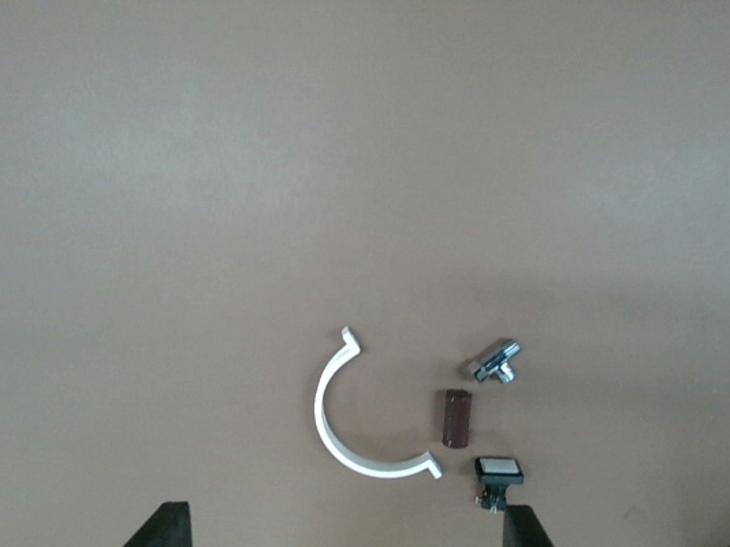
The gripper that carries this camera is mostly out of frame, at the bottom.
To line the gripper up with the brown block, it needs to move 92 mm right.
I need to move sideways to line up with the metal bolt, and the move is 135 mm right.
To line the gripper up with the white clip, it needs to move 53 mm left.
The approach depth from the fingertips to the brown block is about 420 mm.
